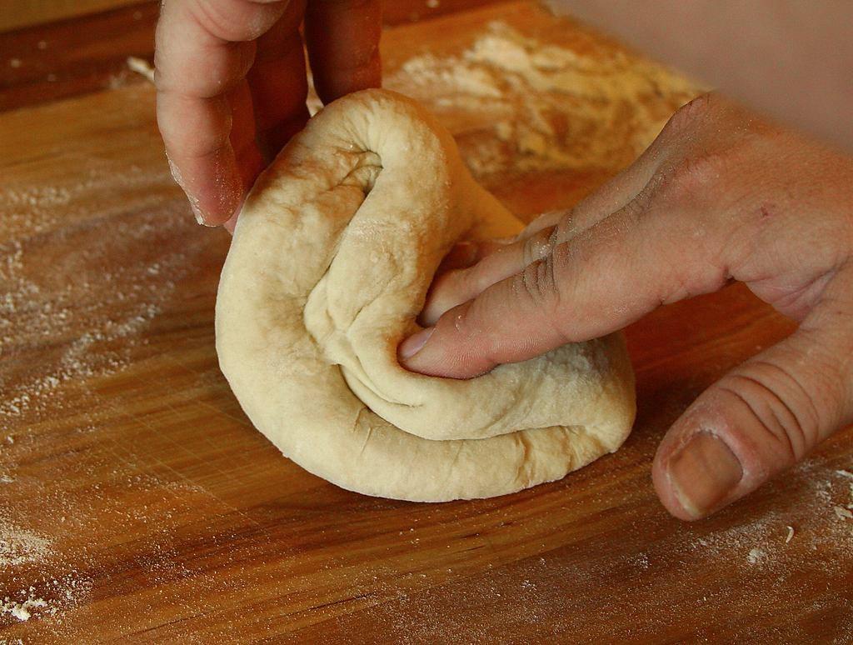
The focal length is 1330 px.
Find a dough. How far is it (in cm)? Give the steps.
Location: (369, 297)
Opposite edges: (271, 168), (520, 489)
Span in the image = √((520 − 271)² + (489 − 168)²) = 406 px
True span ≈ 11.0 cm
Depth = focal length × true span ÷ span in the image = 1330 × 11.0 ÷ 406 = 36.0 cm
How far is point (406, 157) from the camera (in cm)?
36.6
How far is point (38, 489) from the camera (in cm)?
36.5
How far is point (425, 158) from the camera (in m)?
0.367
